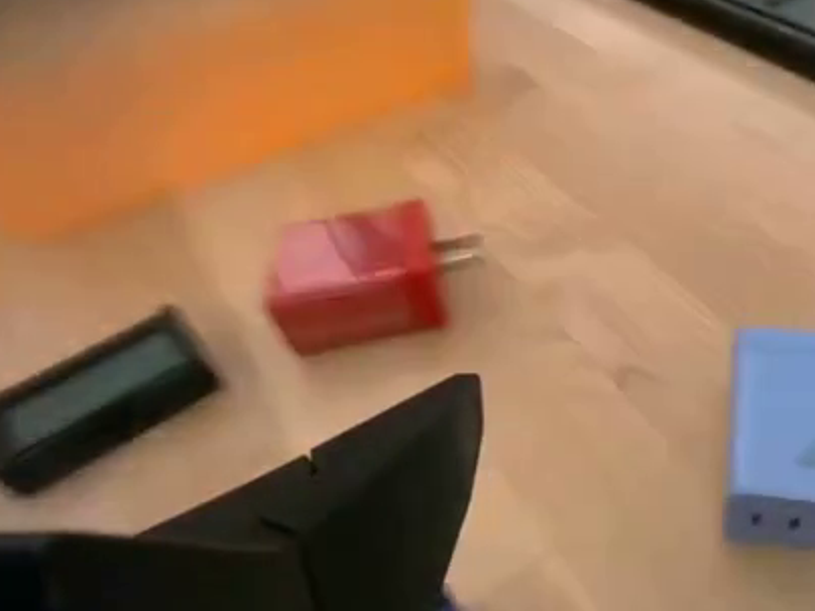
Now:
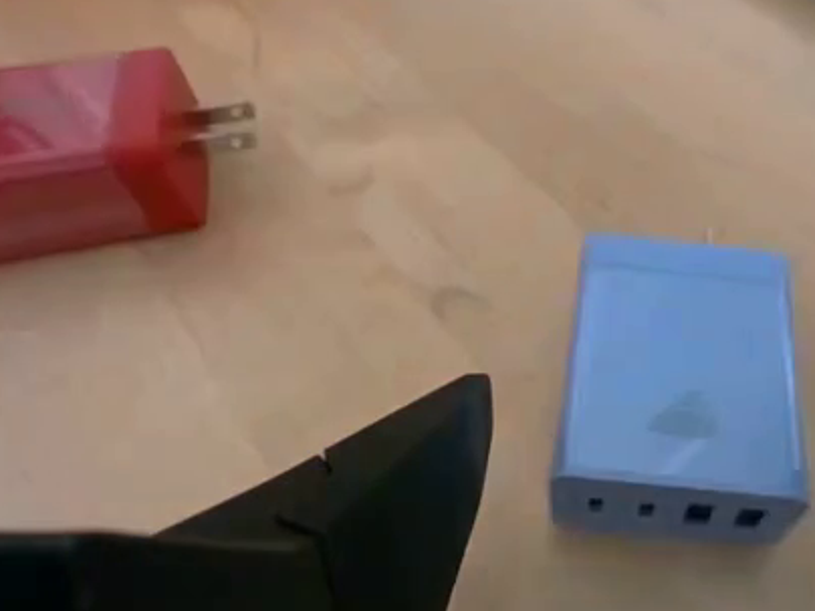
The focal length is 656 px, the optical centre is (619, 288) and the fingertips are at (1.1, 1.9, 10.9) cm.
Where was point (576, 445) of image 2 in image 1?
[741, 474]
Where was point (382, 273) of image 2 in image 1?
[579, 358]
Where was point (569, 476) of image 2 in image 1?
[737, 495]
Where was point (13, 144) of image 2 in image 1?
[342, 271]
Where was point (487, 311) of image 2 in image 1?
[660, 386]
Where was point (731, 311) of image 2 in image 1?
out of view
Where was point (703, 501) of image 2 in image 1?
out of view
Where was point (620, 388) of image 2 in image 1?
[772, 435]
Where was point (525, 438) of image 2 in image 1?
[700, 477]
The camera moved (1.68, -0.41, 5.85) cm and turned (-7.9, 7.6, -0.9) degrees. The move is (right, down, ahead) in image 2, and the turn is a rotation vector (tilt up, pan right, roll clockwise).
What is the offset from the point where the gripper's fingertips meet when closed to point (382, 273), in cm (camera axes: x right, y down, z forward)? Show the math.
In image 1: (579, 358)
Lens distortion: small
Corrected for the turn = (579, 358) rotated by (7.9, -7.6, 0.9) degrees = (490, 266)
Disparity in x = 490 - 382 = 108 px
Pixels from centre = 490 - 619 = -129 px
Depth = (focal length * move right - pixels from centre * move ahead) / disparity = (656 * 1.68 - (-129) * 5.85) / 108 = (1102.08 - (-754.65)) / 108 = 1856.73 / 108 = 17.2 cm
Right of the camera = (x - centre x) * depth / focal length = (382 - 619) * 17.2 / 656 = -6.2 cm
Down from the camera = (y - centre y) * depth / focal length = (273 - 288) * 17.2 / 656 = -0.4 cm
Offset = (right, down, depth) - fingertips = (-6.2, -0.4, 17.2) - (1.1, 1.9, 10.9) = (-7.3, -2.3, 6.3) cm
Between the fingers? no
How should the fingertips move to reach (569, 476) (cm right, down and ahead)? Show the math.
In image 1: (737, 495)
Lens distortion: small
Corrected for the turn = (737, 495) rotated by (7.9, -7.6, 0.9) degrees = (644, 398)
Disparity in y = 398 - 476 = -78 px
Pixels from centre = 398 - 288 = 110 px
Depth = (focal length * move down - pixels from centre * move ahead) / disparity = (656 * (-0.41) - 110 * 5.85) / (-78) = (-268.96 - 643.5) / (-78) = -912.46 / (-78) = 11.7 cm
Right of the camera = (x - centre x) * depth / focal length = (569 - 619) * 11.7 / 656 = -0.9 cm
Down from the camera = (y - centre y) * depth / focal length = (476 - 288) * 11.7 / 656 = 3.4 cm
Offset = (right, down, depth) - fingertips = (-0.9, 3.4, 11.7) - (1.1, 1.9, 10.9) = (-2.0, 1.5, 0.8) cm
Between the fingers? maybe
